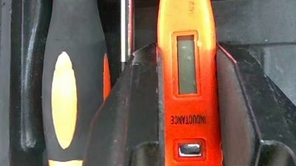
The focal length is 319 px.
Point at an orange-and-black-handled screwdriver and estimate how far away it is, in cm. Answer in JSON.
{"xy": [70, 75], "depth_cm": 10.6}
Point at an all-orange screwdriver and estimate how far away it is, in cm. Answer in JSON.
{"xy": [186, 44], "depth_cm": 9.1}
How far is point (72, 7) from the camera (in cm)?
11.0
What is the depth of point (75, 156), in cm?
10.3
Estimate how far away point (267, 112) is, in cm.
6.6
